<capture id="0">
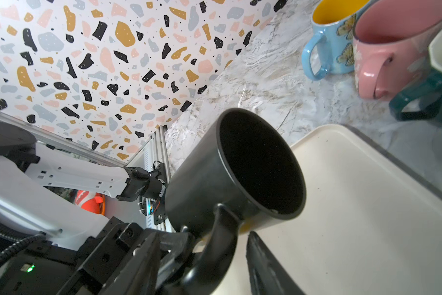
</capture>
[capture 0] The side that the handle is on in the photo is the right.
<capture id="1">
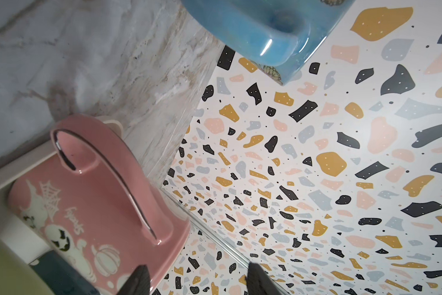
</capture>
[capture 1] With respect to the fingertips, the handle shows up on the left side of the frame.
